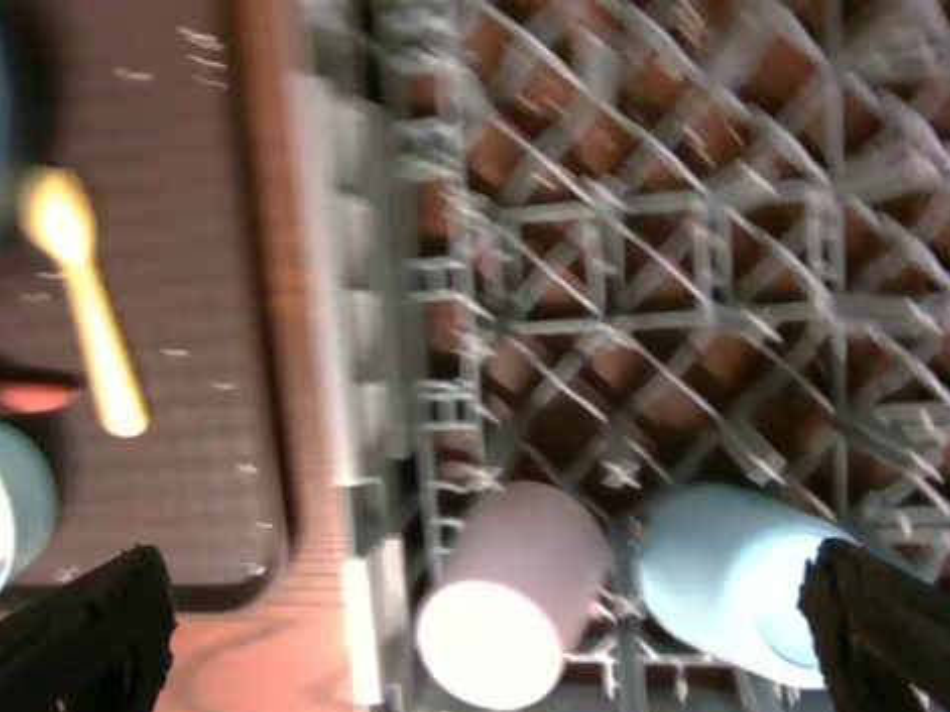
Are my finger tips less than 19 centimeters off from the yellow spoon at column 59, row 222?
no
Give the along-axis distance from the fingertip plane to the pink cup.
11.7 centimeters
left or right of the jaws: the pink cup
right
